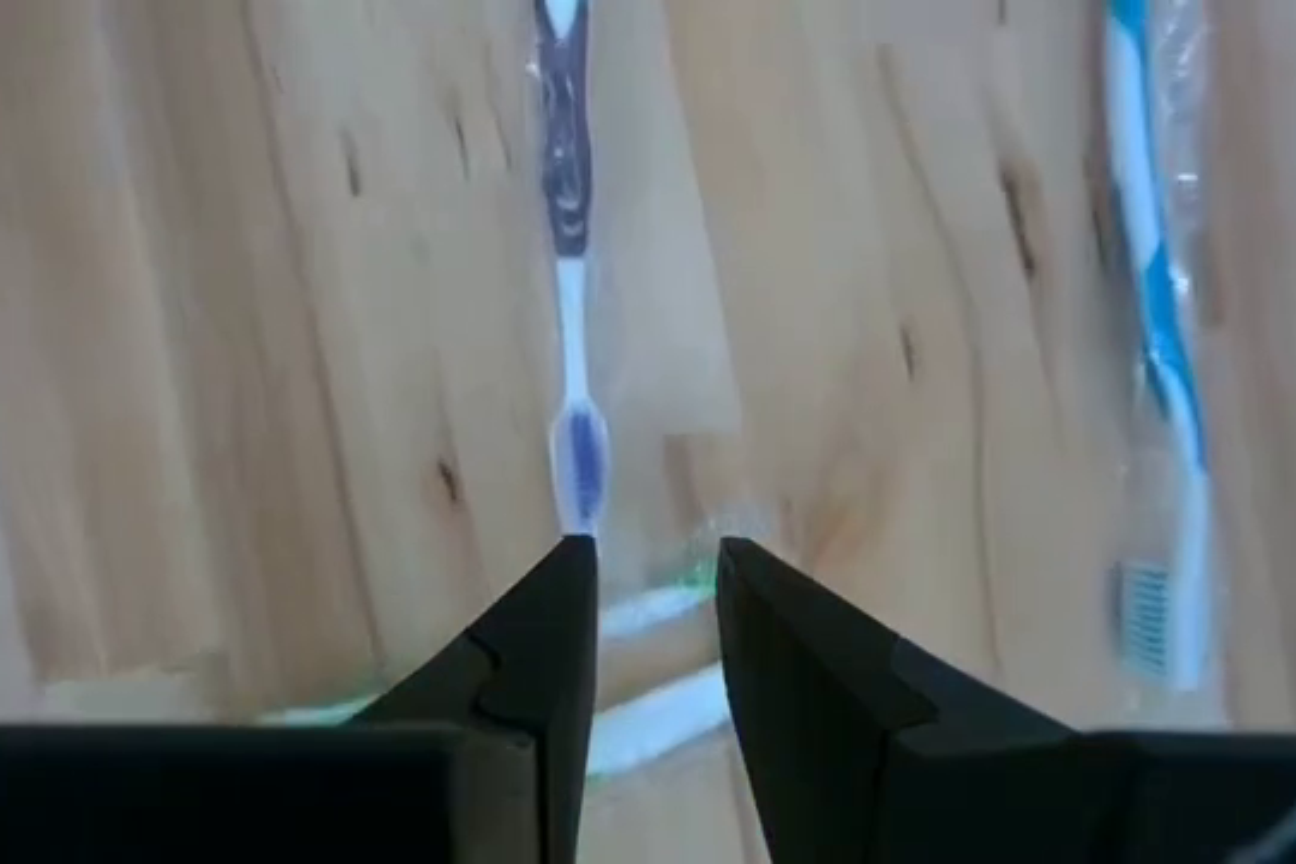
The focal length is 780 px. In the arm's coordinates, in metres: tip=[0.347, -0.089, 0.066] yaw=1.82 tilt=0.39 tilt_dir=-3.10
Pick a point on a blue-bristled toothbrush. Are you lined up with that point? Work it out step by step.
Blue-bristled toothbrush: at (1167, 596)
Where the gripper would land: (601, 521)
Offset right in the picture ≈ 0.143 m
Offset up in the picture ≈ -0.020 m
Picture right, in the arm's axes = (cos(yaw), sin(yaw)) = (cos(1.82), sin(1.82)) = (-0.247, 0.969)
Picture up, in the arm's axes = (-sin(yaw), cos(yaw)) = (-0.969, -0.247)
Move = offset right × picture right + offset up × picture up = 0.143 × (-0.247, 0.969) + (-0.020) × (-0.969, -0.247) = (-0.016, 0.144) m
Target = tip + move = (0.347, -0.089) + (-0.016, 0.144) = (0.331, 0.055) m
Length of the move = √((-0.016)² + 0.144²) = 0.145 m
Lined up (within 0.02 m)? 0.145 ≥ 0.02, so no
